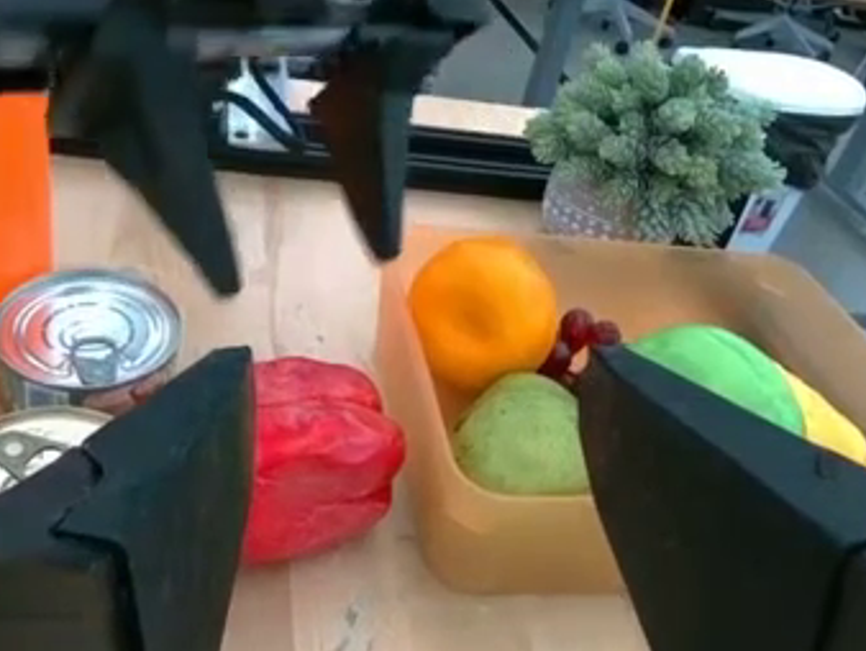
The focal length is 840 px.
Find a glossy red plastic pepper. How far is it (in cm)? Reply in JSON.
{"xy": [311, 449], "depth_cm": 31.0}
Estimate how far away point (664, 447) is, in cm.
8.2
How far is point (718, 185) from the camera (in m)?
0.506
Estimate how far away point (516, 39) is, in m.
3.626
